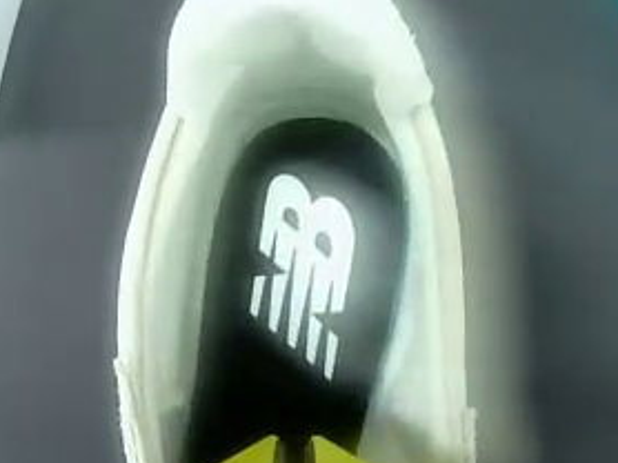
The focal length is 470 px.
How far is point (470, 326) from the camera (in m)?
0.177
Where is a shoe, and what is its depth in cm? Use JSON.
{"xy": [294, 272], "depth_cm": 14.1}
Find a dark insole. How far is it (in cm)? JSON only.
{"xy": [312, 219], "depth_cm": 13.8}
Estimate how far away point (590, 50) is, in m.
0.173
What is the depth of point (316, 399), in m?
0.143
